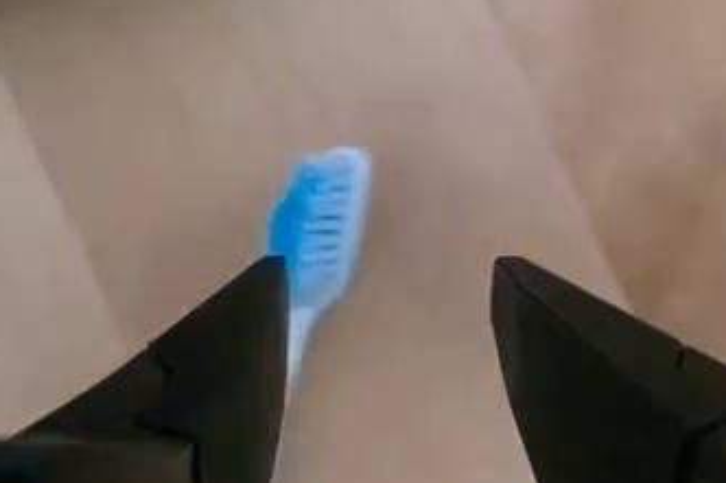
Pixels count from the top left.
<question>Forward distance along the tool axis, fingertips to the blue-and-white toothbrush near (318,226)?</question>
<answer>around 2 centimetres</answer>
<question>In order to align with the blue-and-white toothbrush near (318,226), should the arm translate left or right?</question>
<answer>left</answer>
